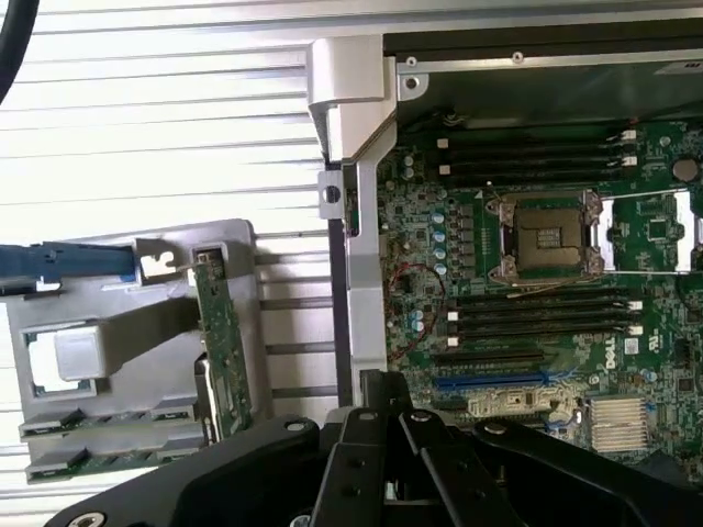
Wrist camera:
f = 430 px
- For this image, determine the depth of the card at (220, 350). Reply in plain English.
- The card at (220, 350) sits 31.2 centimeters from the camera.
- Q: distance between pixel (23, 350) and pixel (175, 231)? Reply in plain English.
- Straight-line distance, pixel (23, 350) to pixel (175, 231): 16.6 centimeters.
- What is the depth value of pixel (141, 40)? Reply in plain English.
- Pixel (141, 40) sits 36.7 centimeters from the camera.
- What's the range from the camera to pixel (231, 271)? Reply in plain English.
- The image puts pixel (231, 271) at a depth of 34.0 centimeters.
- Estimate depth: pixel (348, 399). Reply in plain English.
- The range from the camera to pixel (348, 399) is 36.7 centimeters.
- Estimate, in the real 3D scene, the distance from pixel (613, 325) to the card at (220, 350). Reply in plain English.
- Going straight from pixel (613, 325) to the card at (220, 350) covers 31.6 centimeters.
- Depth estimate for pixel (613, 325), please. Reply in plain English.
- Pixel (613, 325) has a depth from the camera of 35.6 centimeters.
- How far away does pixel (23, 350) sit from the point where this was shot? Reply in plain English.
- The camera is separated from pixel (23, 350) by 36.7 centimeters.
